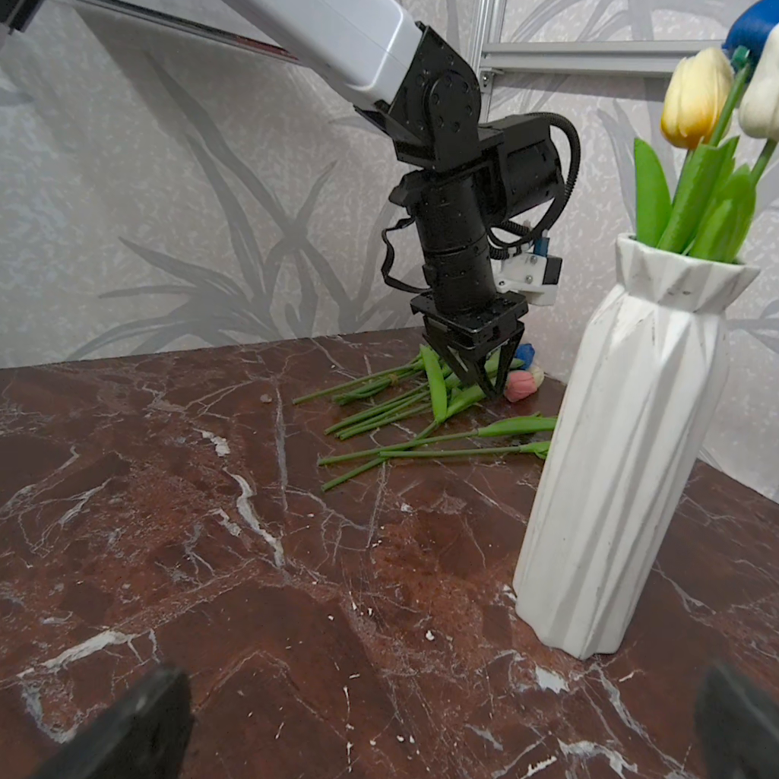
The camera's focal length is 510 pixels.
Report the longest visible dimension of the white vase at (650, 367). (Unit: centimetres) Format: JSON

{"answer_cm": 23.8}

Can the hand, opened 10cm, get around the white vase at (650, 367)? Format: JSON

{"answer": true}

is the yellow tulip at (701, 79) thinner than 7cm across
Format: JSON

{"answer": true}

